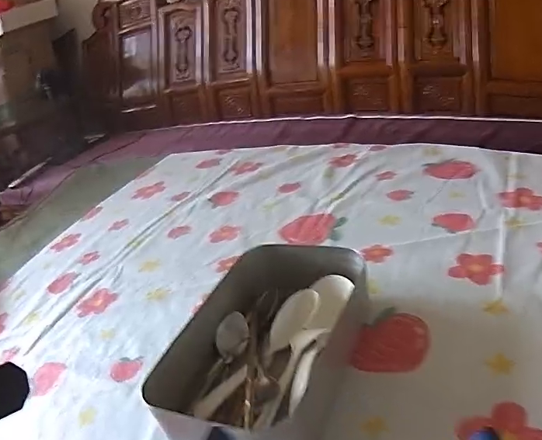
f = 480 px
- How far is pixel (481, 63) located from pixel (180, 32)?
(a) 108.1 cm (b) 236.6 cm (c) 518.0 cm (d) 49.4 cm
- a
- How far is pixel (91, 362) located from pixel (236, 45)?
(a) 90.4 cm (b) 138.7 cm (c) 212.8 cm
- b
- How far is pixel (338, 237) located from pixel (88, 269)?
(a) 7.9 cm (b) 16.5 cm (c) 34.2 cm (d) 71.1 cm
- c
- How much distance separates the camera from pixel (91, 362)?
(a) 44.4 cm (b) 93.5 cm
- a
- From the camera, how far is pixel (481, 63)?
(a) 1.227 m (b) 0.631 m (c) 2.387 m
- a
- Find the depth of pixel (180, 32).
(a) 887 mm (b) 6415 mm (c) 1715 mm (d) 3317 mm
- c
